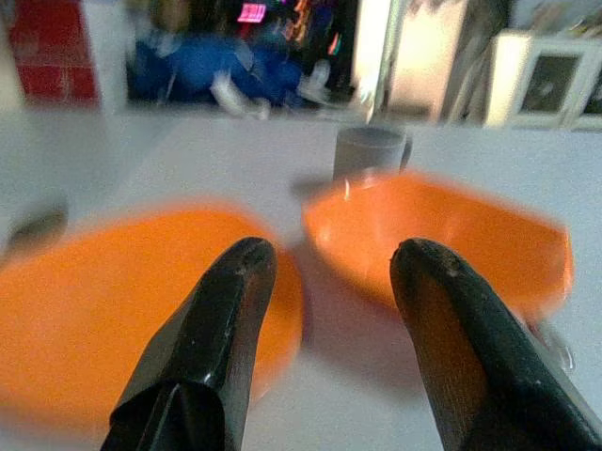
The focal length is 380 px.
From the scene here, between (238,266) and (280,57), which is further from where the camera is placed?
(280,57)

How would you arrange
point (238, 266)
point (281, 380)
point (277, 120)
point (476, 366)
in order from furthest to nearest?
point (277, 120) → point (281, 380) → point (238, 266) → point (476, 366)

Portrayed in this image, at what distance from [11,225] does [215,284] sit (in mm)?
359

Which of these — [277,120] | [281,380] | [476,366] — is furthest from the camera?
[277,120]

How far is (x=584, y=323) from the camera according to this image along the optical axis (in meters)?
0.273

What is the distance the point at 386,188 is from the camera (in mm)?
343

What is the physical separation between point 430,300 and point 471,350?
0.061 feet

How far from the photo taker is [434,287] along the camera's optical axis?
79mm

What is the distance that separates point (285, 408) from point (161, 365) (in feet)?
0.532

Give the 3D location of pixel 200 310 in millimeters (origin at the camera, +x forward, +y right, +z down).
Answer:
(68, -18, 15)

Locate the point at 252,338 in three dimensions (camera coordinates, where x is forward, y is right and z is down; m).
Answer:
(0.080, -0.011, 0.024)

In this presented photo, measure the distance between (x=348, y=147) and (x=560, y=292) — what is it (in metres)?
0.243

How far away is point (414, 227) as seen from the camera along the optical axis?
33.6 cm

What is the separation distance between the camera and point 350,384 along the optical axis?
218 millimetres

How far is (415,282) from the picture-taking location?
8.9 cm

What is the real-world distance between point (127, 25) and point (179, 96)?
20.7cm

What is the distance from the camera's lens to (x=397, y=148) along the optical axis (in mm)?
397

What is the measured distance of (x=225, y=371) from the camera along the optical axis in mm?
60

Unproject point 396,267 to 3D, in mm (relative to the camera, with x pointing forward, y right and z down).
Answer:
(103, 25, 11)

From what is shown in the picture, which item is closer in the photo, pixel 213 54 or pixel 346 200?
pixel 346 200

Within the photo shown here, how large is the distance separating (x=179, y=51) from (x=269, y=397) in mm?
791

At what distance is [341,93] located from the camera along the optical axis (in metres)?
1.057
